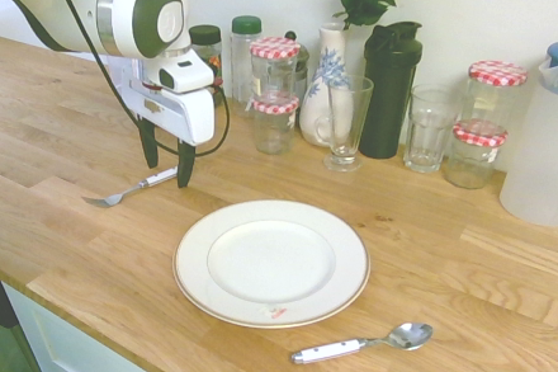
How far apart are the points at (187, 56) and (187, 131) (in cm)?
10.4
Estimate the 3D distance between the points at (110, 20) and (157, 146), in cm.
29.1
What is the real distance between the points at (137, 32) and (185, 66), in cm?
12.0
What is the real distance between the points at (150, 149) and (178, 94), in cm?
17.5
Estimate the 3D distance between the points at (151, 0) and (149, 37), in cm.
4.0
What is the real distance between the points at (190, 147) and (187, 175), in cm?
5.3
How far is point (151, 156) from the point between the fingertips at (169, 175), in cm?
4.6
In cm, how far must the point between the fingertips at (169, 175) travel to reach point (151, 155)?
4.7
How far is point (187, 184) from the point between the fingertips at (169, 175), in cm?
4.8
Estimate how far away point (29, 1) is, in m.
0.565
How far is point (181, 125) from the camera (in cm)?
72.9
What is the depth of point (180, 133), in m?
0.740
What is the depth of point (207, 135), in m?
0.728
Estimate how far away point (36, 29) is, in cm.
60.8
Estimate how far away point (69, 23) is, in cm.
59.2
